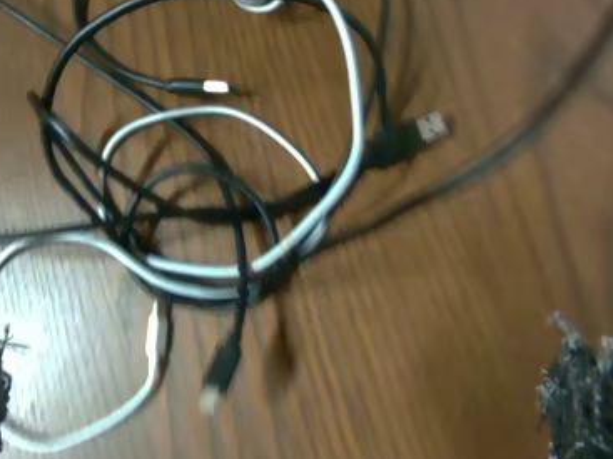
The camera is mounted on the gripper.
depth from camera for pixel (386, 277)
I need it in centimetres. 26.6 centimetres.
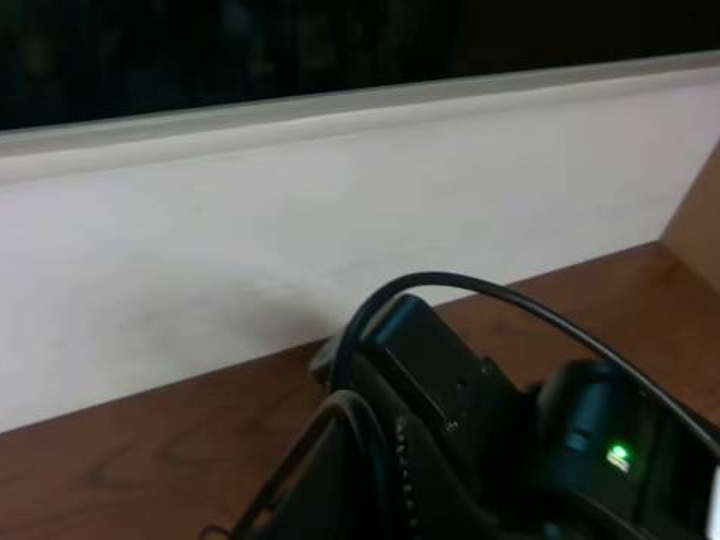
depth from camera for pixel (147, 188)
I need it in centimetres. 49.0 centimetres.
